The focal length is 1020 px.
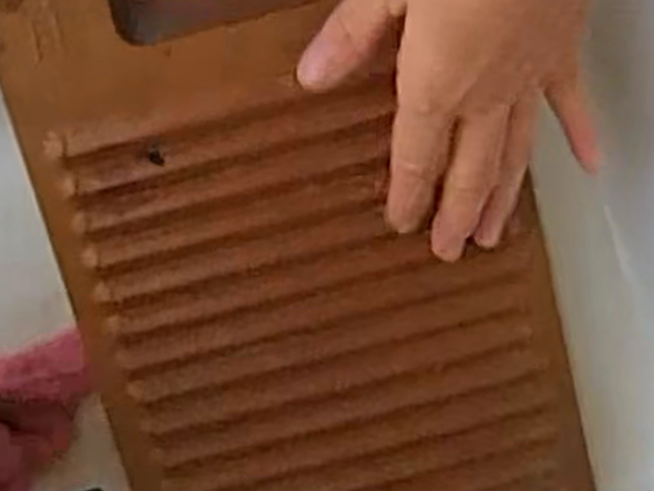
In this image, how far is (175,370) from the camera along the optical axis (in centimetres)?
46.4

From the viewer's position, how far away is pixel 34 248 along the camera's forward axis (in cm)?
53.5

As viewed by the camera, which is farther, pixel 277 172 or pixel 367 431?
pixel 367 431

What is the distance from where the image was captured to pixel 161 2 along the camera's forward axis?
0.415 m

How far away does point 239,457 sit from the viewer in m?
0.486

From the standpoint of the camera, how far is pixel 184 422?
475mm

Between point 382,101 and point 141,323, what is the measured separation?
5.68 inches

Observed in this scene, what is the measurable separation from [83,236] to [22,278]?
0.383ft

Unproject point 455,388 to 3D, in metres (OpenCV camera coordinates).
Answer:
(0.058, 0.064, 0.480)

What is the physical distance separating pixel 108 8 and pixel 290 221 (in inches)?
4.69

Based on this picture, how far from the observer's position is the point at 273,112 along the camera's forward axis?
42.7cm

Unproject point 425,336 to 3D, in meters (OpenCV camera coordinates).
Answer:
(0.044, 0.040, 0.471)

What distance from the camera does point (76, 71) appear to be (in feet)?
1.355

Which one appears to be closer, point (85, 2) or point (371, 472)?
point (85, 2)

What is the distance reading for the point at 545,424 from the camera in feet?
1.582

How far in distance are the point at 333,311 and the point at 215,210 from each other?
7.1cm

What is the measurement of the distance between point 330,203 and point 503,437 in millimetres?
140

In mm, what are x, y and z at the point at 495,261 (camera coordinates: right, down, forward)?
(74, 6, 459)

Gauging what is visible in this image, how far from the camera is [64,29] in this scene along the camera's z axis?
0.408 metres

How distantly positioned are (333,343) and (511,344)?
8.0 centimetres

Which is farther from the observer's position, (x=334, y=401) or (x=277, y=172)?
(x=334, y=401)
